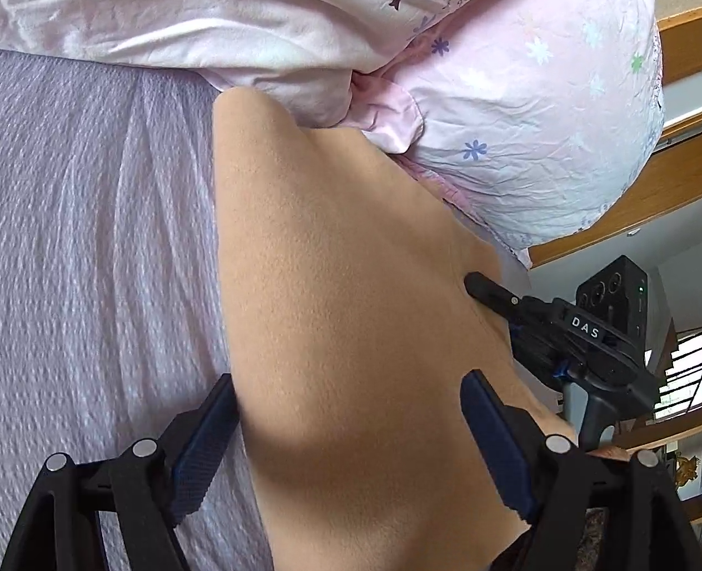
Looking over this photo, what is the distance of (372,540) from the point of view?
0.090 m

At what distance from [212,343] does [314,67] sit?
134 mm

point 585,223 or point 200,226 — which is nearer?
point 200,226

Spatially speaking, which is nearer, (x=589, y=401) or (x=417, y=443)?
(x=417, y=443)

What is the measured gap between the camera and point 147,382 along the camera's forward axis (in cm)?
9.0

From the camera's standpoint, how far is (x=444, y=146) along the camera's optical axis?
0.260 metres

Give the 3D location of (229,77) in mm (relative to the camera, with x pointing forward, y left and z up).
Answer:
(139, 60, 103)

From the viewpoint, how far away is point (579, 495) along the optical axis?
2.04 inches

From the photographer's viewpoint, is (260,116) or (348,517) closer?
(348,517)

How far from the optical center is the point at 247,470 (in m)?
0.105

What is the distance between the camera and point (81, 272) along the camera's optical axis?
84 millimetres

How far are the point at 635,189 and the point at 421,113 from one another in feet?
5.558

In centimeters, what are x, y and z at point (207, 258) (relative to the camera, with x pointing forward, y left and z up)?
(12.4, 5.5, 1.0)

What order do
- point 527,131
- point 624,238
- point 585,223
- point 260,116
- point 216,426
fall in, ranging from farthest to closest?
point 624,238 > point 585,223 > point 527,131 > point 260,116 > point 216,426

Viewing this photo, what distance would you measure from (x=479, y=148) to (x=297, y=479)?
0.271 m

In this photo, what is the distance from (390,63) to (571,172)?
217 mm

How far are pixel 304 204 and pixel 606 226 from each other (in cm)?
178.5

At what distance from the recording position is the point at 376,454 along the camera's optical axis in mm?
106

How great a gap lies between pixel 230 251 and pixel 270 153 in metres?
0.045

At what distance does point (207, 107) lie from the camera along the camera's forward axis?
14.8 centimetres

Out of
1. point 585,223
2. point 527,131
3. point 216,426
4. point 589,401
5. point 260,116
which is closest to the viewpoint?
point 216,426

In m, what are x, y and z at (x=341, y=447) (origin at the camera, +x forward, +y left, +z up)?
(0.101, 0.003, -0.052)

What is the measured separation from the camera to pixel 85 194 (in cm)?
9.1
